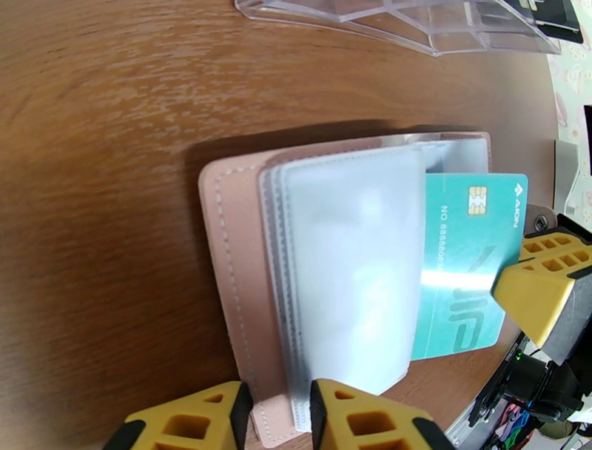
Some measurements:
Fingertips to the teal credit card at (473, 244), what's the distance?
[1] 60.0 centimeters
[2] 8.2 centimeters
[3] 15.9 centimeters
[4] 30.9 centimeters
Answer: [2]
